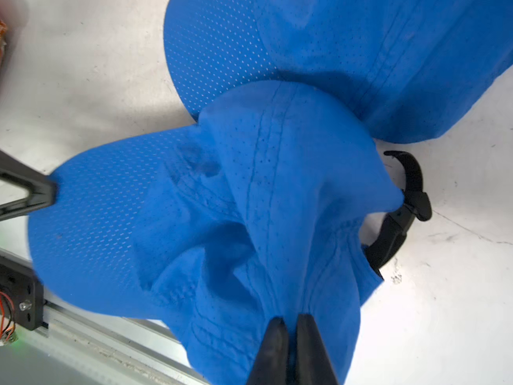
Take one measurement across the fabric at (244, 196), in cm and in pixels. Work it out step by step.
Physical size ≈ 15.5 cm
Opposite edges: (169, 327), (308, 86)
Size in pixels = √((308 − 169)² + (327 − 86)²) = 278 px
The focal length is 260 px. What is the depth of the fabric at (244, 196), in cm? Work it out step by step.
Depth = focal length × physical size ÷ size in pixels = 260 × 15.5 ÷ 278 = 14.5 cm
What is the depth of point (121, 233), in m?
0.172
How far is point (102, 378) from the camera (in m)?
0.311
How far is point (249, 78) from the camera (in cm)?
17.8
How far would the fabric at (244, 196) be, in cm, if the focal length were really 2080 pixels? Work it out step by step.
Depth = focal length × physical size ÷ size in pixels = 2080 × 15.5 ÷ 278 = 116.0 cm
